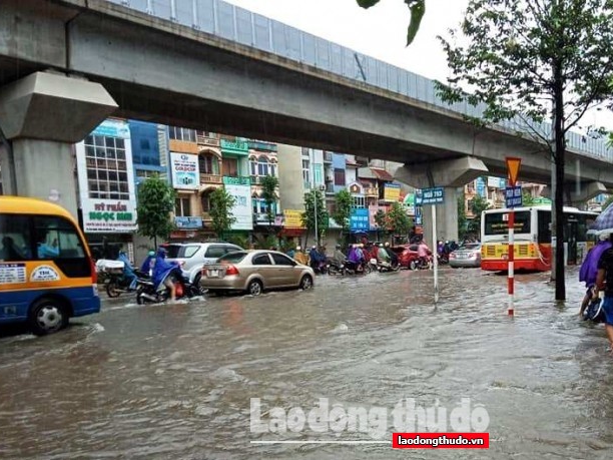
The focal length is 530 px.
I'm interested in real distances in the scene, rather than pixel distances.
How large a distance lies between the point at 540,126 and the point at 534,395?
47.4 feet

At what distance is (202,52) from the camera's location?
1499 centimetres

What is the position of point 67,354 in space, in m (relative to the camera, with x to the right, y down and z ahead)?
(-3.56, 1.86, 8.11)

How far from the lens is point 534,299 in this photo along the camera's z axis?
1238 centimetres

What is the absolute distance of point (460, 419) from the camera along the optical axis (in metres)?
4.50

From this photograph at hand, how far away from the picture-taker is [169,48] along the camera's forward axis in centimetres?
1446

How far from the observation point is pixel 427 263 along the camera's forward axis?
27.8 m

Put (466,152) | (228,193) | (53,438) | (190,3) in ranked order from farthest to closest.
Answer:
(228,193) > (466,152) > (190,3) > (53,438)

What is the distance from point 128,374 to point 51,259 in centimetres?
433

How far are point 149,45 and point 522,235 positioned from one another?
50.4 feet

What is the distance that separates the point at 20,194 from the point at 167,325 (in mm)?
5677

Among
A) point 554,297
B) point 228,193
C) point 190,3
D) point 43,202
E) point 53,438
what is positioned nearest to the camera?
point 53,438

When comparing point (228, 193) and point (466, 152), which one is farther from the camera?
point (228, 193)

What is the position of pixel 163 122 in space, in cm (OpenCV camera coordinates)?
(-483, -364, 1824)

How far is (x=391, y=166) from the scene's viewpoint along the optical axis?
62619 mm

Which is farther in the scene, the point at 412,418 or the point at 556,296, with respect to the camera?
the point at 556,296

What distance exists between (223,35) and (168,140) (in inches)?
887

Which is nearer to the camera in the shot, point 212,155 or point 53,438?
point 53,438

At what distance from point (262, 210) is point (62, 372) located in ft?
119

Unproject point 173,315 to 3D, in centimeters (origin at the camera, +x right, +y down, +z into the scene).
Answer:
(-298, 192, 1210)

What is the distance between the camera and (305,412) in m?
4.88

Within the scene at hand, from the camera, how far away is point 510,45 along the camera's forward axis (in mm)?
11019

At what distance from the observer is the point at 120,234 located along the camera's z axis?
112 feet
